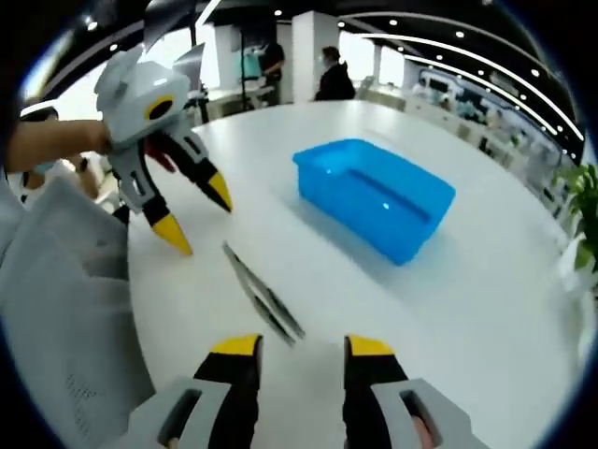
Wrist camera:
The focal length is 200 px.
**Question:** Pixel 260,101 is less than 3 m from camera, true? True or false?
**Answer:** true

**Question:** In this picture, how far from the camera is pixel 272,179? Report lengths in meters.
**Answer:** about 0.280 m

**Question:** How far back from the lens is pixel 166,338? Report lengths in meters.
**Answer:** about 0.126 m

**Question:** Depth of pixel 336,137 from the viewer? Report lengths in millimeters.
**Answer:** about 409 mm

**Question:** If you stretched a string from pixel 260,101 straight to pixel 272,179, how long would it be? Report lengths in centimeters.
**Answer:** about 206.4 cm

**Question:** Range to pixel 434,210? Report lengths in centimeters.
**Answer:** about 20.9 cm

